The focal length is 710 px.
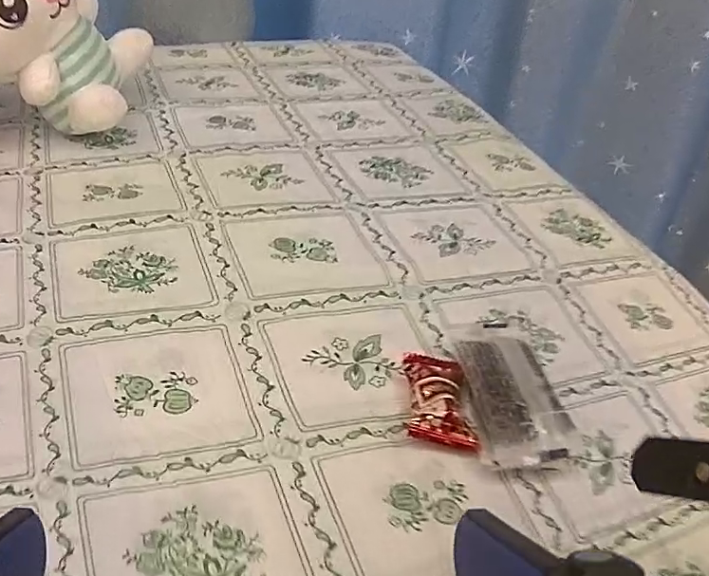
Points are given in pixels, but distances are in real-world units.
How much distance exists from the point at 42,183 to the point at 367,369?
0.25 metres

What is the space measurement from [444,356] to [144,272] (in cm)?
16.7

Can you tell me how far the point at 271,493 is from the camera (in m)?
0.28

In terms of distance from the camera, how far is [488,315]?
399 millimetres

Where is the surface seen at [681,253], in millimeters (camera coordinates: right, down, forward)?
(572, -68, 1145)

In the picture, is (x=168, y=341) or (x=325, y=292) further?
(x=325, y=292)

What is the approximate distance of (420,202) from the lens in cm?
48.3

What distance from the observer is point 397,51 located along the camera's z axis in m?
0.74

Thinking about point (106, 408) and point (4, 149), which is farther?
point (4, 149)

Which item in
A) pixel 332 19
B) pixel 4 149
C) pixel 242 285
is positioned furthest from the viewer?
pixel 332 19

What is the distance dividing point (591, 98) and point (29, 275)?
0.76m

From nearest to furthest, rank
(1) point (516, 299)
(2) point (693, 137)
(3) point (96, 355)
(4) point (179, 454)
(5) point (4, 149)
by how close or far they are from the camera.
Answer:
(4) point (179, 454)
(3) point (96, 355)
(1) point (516, 299)
(5) point (4, 149)
(2) point (693, 137)

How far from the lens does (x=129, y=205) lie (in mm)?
424

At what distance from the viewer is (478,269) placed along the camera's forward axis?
0.43m

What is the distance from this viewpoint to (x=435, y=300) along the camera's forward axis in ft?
1.31

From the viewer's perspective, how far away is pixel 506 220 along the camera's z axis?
19.02 inches

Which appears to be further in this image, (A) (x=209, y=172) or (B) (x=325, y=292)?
(A) (x=209, y=172)

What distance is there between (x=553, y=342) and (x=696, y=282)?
947 millimetres

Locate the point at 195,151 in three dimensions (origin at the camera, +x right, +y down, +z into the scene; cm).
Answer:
(-11.2, -9.9, 49.3)

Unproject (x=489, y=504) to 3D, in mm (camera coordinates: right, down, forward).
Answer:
(61, 93, 296)

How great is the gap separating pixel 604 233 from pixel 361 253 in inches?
7.63

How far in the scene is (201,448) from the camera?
294 mm

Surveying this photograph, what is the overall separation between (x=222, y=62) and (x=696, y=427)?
51.8 cm
